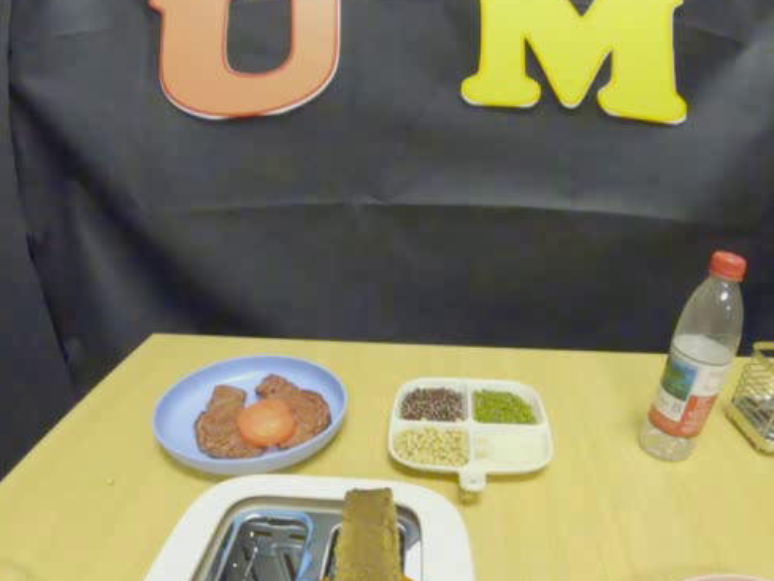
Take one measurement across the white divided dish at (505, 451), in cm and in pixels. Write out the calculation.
Actual size ≈ 16.3 cm
Edge pixels: (389, 434), (551, 434)
Size in pixels = 551 − 389 = 162 px
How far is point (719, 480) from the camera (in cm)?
42.0
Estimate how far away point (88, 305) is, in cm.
76.1
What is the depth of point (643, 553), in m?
0.346
